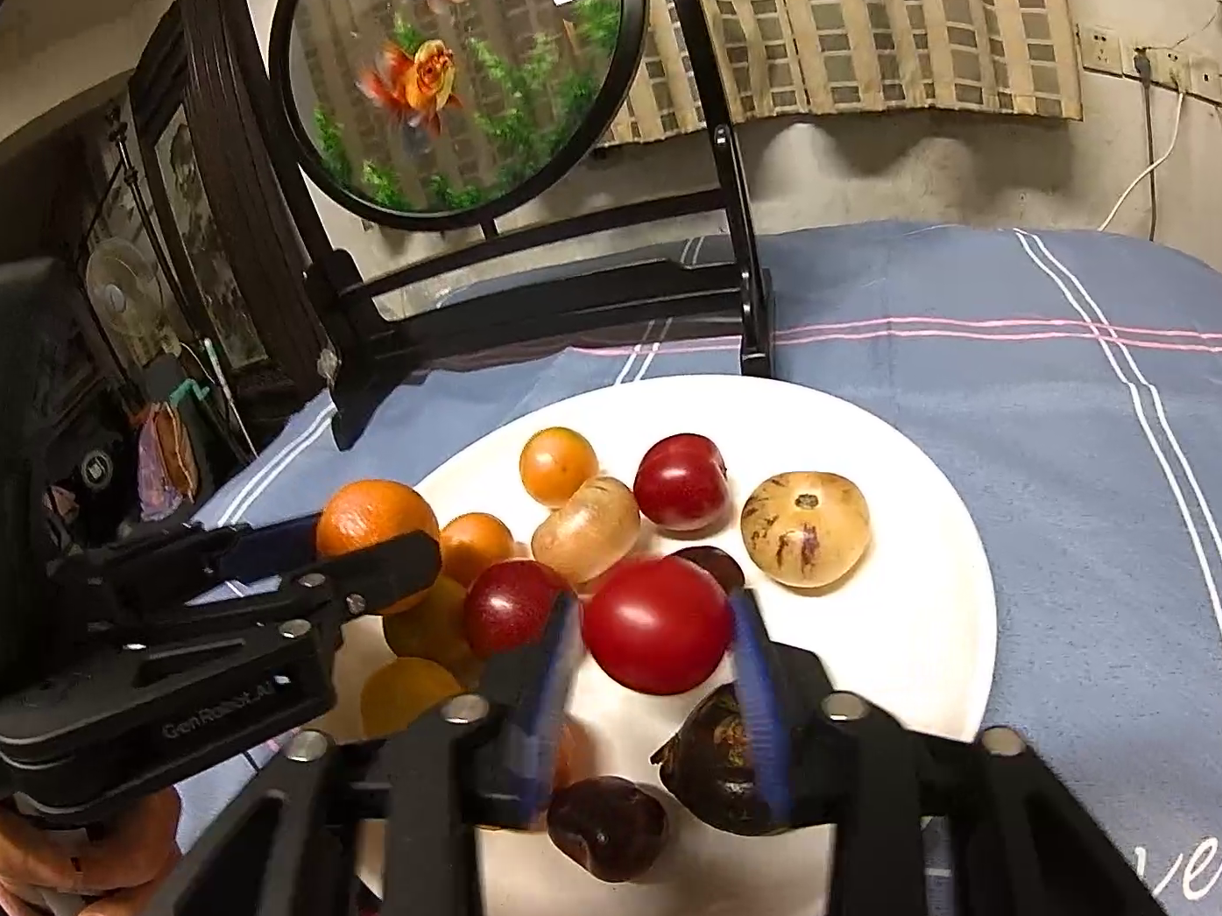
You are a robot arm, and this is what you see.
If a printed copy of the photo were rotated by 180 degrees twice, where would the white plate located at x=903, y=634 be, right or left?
Right
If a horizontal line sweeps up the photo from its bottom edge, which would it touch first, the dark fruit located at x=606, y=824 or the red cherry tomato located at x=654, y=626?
The dark fruit
